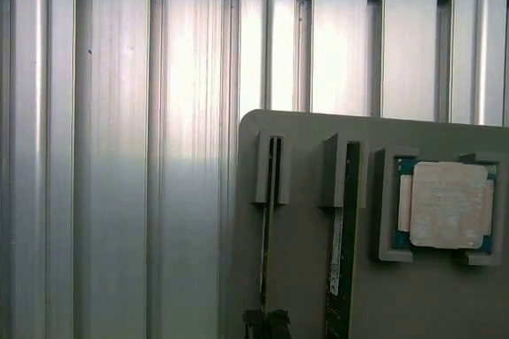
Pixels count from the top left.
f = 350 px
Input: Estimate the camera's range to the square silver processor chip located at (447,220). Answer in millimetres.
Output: Roughly 172 mm from the viewpoint.
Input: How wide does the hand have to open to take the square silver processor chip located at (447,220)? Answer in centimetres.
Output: 3.8 cm or so.
